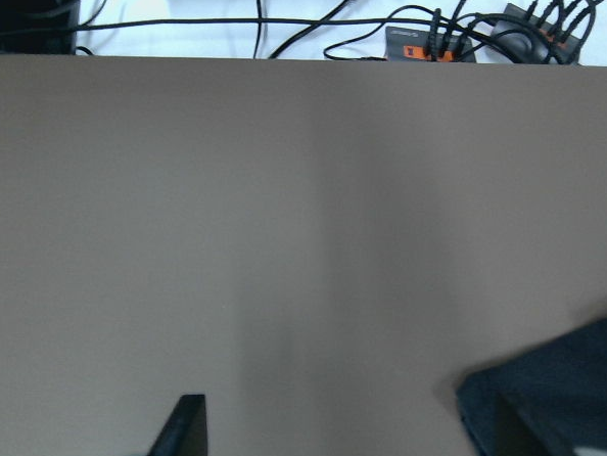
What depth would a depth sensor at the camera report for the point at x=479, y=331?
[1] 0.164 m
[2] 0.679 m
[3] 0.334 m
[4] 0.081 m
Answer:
3
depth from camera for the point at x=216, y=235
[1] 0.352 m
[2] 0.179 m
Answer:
1
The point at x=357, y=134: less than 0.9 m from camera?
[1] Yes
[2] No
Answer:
1
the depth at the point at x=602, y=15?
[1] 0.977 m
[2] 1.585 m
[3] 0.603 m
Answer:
3
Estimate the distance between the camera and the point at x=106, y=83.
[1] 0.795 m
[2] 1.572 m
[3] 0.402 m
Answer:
3
